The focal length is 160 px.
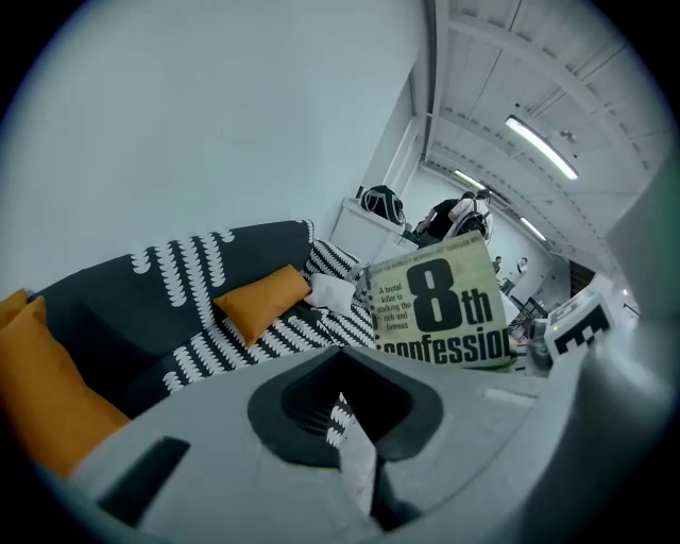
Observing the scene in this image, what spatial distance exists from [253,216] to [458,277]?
0.66 meters

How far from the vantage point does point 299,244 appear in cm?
81.1

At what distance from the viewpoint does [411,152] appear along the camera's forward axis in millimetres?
2900

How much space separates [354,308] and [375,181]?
2.20 m

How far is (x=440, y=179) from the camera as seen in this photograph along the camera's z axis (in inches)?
164.37

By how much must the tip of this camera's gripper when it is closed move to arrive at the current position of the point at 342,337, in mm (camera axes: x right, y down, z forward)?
(-1, 236, 538)

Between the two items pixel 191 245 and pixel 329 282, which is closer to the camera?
pixel 191 245

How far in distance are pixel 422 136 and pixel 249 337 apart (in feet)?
15.30

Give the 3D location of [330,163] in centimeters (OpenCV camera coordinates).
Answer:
(-5.6, -59.7, 80.4)

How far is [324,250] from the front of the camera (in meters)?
0.92

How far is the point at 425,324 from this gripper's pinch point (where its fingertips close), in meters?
0.12

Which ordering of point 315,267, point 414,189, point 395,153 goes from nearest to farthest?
point 315,267 < point 395,153 < point 414,189

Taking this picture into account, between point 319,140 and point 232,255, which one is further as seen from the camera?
point 319,140

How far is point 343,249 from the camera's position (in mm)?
1351

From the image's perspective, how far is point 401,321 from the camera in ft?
0.64

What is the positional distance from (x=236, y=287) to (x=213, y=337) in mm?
197

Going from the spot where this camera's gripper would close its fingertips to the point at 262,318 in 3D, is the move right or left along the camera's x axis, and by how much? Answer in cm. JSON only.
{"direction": "left", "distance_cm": 27.2}

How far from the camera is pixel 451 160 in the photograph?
3.34 m

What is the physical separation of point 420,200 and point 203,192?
5401 mm

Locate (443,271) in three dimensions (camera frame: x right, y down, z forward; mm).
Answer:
(119, 3, 168)

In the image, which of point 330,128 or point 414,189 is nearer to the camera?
point 330,128

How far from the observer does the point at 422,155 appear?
155.33 inches

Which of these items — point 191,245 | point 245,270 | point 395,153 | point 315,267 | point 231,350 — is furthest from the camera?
point 395,153

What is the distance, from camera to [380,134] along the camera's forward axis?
1104 mm

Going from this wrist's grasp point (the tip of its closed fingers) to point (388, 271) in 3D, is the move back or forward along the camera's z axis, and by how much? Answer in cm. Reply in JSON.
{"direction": "forward", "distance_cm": 10.6}

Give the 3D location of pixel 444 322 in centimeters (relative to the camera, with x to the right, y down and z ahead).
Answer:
(12.0, 6.2, 16.2)

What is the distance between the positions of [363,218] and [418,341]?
1.14 metres
